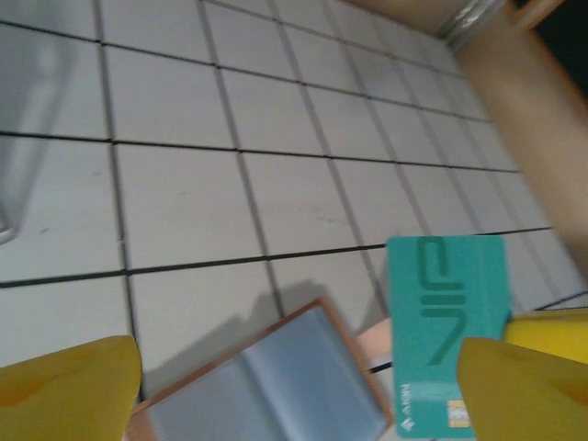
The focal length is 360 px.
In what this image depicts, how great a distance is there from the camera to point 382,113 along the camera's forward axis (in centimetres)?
45.9

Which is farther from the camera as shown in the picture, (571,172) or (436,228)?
(571,172)

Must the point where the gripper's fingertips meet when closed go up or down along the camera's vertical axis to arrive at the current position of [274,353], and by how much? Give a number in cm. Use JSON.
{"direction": "down", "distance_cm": 5.1}

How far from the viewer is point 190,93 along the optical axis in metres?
0.318

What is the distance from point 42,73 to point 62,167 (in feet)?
0.264

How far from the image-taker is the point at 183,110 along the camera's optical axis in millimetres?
305

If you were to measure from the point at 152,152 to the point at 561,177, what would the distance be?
2.051ft

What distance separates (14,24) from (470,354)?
0.354 m

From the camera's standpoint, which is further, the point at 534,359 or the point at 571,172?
the point at 571,172

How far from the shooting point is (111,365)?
0.079m

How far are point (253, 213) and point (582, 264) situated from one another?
1.834 ft

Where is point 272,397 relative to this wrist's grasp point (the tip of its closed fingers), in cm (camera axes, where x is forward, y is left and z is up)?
(13.0, 1.4, -7.4)

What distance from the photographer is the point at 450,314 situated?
6.25 inches

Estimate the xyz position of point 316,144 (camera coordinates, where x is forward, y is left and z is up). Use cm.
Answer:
(36.8, -2.5, 7.9)

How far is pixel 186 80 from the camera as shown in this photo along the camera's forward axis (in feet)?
1.060

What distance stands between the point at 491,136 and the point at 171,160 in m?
0.535

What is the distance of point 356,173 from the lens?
37.9cm

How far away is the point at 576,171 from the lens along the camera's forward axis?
56.7cm

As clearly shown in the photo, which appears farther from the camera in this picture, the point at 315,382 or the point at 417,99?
the point at 417,99

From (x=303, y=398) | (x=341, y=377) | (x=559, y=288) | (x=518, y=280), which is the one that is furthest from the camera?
(x=559, y=288)

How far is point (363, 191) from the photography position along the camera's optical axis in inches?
14.58

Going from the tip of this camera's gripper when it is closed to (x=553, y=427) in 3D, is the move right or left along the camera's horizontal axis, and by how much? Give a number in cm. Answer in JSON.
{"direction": "right", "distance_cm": 4.2}

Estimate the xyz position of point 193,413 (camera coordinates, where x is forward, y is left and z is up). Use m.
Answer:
(0.200, 0.055, -0.106)

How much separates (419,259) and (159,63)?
27.8cm

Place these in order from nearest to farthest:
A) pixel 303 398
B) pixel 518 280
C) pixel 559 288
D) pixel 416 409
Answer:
pixel 416 409
pixel 303 398
pixel 518 280
pixel 559 288

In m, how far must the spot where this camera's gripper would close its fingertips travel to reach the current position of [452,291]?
0.096

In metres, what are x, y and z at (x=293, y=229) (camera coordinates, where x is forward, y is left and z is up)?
(0.304, -0.001, -0.006)
